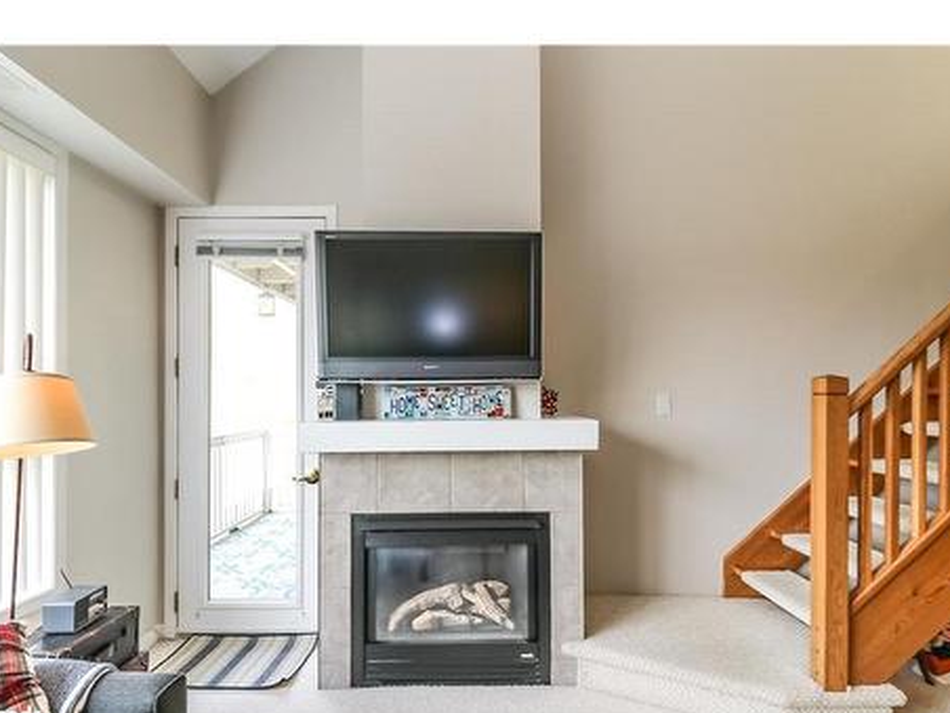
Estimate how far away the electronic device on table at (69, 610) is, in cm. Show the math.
Endpoints: (40, 608), (107, 608)
Physical size ≈ 21.0 cm
Apparent size = 107 - 40 = 67 px
Focal length ≈ 600 px
Depth = focal length * physical size / apparent size = 600 * 21.0 / 67 = 188.1 cm
